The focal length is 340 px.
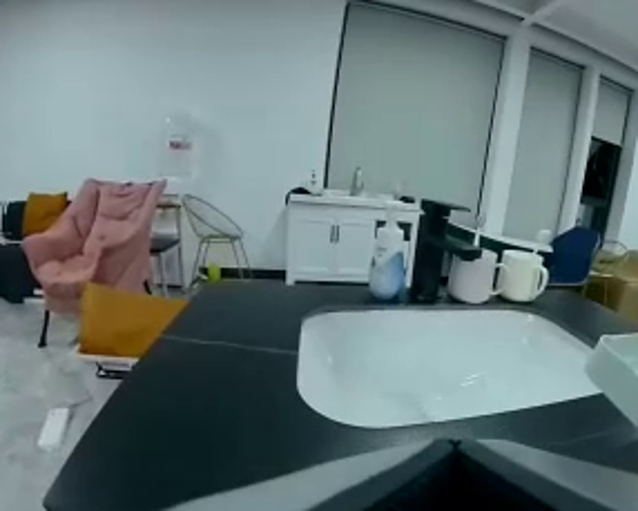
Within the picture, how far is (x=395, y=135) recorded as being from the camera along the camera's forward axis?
9.829 ft

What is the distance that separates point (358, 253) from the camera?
2.617 metres

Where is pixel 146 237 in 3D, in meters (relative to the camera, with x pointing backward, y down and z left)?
(-2.081, -0.111, 1.028)

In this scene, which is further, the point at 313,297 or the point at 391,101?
the point at 391,101

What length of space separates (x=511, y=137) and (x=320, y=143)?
1821 millimetres

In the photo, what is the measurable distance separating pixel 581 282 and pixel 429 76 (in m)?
2.303

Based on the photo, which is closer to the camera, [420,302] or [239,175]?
[420,302]

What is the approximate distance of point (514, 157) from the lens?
9.491ft

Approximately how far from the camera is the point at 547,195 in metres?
3.038

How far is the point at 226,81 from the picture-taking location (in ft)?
9.278

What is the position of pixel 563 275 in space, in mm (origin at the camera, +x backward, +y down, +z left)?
(-2077, 133, -1810)

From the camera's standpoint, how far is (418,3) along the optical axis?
2.647 m

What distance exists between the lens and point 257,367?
15.14 inches

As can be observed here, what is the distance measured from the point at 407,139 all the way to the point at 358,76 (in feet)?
2.349

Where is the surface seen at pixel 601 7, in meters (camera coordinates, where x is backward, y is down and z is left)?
(-1.950, -2.385, -2.255)

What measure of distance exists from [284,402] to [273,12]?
3271 mm

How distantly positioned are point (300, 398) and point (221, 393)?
0.078 meters

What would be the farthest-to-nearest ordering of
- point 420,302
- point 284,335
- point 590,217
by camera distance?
point 590,217 → point 420,302 → point 284,335

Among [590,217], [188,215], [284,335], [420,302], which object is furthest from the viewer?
[590,217]

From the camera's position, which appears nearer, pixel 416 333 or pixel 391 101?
pixel 416 333

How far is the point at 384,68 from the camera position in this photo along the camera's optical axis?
2.881 m

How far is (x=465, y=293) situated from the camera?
0.564 metres

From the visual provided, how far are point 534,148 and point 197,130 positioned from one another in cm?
318.9
